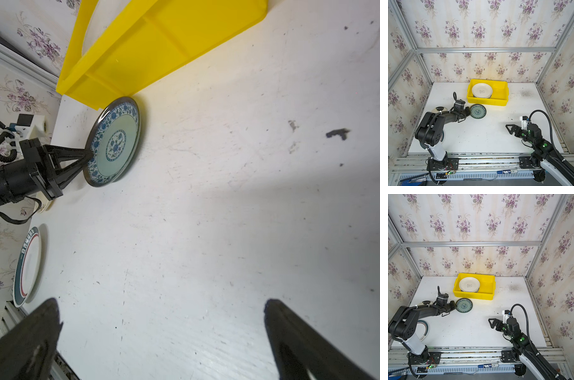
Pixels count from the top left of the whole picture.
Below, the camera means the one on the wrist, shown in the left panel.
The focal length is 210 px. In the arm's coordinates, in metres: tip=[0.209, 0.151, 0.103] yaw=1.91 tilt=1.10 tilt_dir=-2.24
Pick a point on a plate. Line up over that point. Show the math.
Plate: at (113, 145)
Going straight down, the gripper lands at: (253, 297)
Gap right in the picture: about -0.207 m
Gap up in the picture: about 0.217 m
Picture right, in the arm's axes = (cos(yaw), sin(yaw)) = (cos(1.91), sin(1.91)) = (-0.333, 0.943)
Picture up, in the arm's axes = (-sin(yaw), cos(yaw)) = (-0.943, -0.333)
Move = gap right * picture right + gap up * picture up = -0.207 * (-0.333, 0.943) + 0.217 * (-0.943, -0.333) = (-0.136, -0.267) m
New position = tip + move = (0.209, 0.151) + (-0.136, -0.267) = (0.073, -0.116) m
Distance to move = sqrt((-0.136)^2 + (-0.267)^2) = 0.300 m
Already lined up (within 0.02 m)? 0.300 >= 0.02, so no
